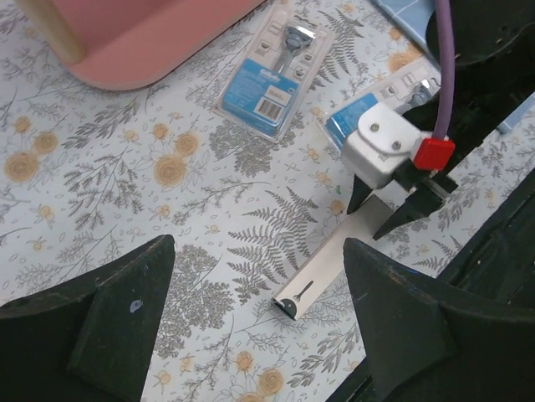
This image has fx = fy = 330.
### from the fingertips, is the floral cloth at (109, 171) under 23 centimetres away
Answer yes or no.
no

